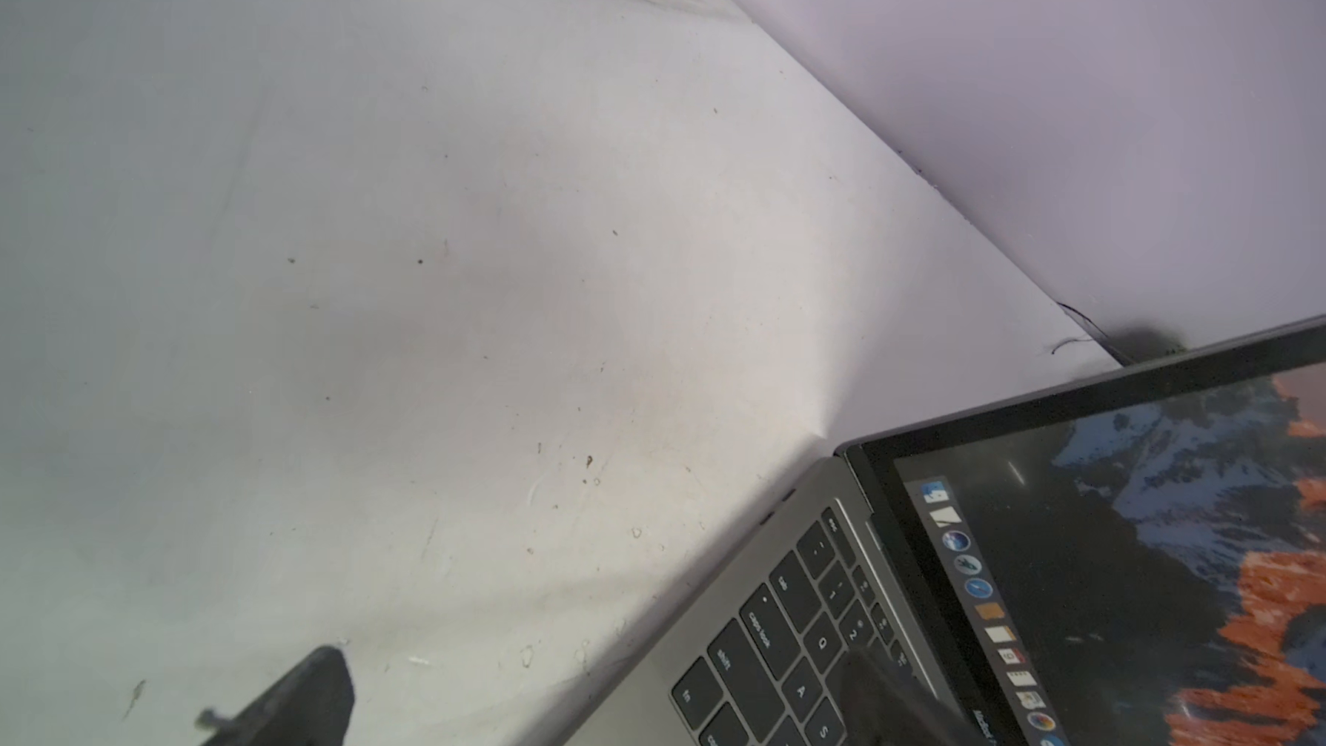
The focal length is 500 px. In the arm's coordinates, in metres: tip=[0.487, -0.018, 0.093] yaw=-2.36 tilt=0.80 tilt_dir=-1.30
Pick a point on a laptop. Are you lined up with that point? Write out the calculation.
Laptop: pixel (1066, 546)
Where the gripper would land if lowered straight down: (502, 611)
Error right in the image ≈ 0.197 m
Error up in the image ≈ 0.016 m
Image right, in the arm's axes = (cos(yaw), sin(yaw)) = (cos(-2.36), sin(-2.36)) = (-0.710, -0.704)
Image up, in the arm's axes = (-sin(yaw), cos(yaw)) = (0.704, -0.710)
Move = error right × image right + error up × image up = 0.197 × (-0.710, -0.704) + 0.016 × (0.704, -0.710) = (-0.129, -0.150) m
Target = tip + move = (0.487, -0.018) + (-0.129, -0.150) = (0.358, -0.168) m
Distance to move = √((-0.129)² + (-0.150)²) = 0.198 m
Lined up (within 0.02 m)? 0.198 ≥ 0.02, so no
